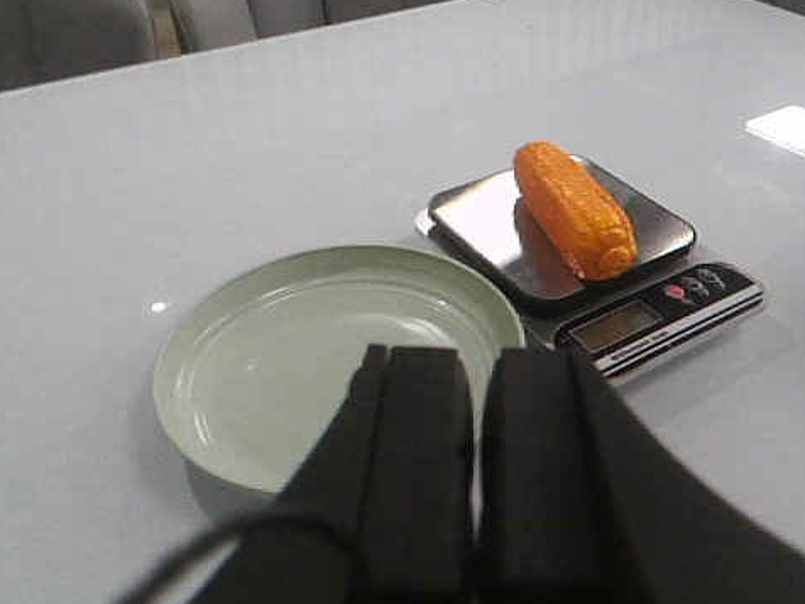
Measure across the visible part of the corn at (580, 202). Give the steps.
Actual size ~ 4.4 cm
Edges: (544, 229), (603, 187)
Size in the image = sqrt((603 - 544)**2 + (229 - 187)**2) = 72 px
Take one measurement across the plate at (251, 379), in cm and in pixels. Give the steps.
Actual size ~ 19.5 cm
Edges: (159, 420), (498, 292)
Size in the image = sqrt((498 - 159)**2 + (420 - 292)**2) = 362 px
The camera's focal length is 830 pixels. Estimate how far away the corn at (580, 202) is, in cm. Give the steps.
Distance from the camera = focal length * actual size / size in the image = 830 * 4.4 / 72 = 50.7 cm
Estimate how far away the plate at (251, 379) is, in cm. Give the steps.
Distance from the camera = focal length * actual size / size in the image = 830 * 19.5 / 362 = 44.7 cm
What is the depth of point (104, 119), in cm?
76.1
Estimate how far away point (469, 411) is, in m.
0.100
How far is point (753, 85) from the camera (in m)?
0.829
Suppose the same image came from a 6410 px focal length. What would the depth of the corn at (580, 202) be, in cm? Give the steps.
Distance from the camera = focal length * actual size / size in the image = 6410 * 4.4 / 72 = 391.7 cm
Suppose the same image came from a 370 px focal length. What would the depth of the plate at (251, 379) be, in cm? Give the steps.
Distance from the camera = focal length * actual size / size in the image = 370 * 19.5 / 362 = 19.9 cm
